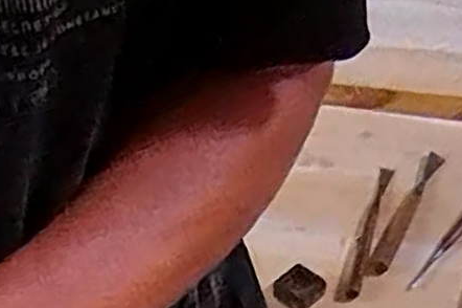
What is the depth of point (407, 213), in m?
1.032
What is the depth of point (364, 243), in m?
0.994
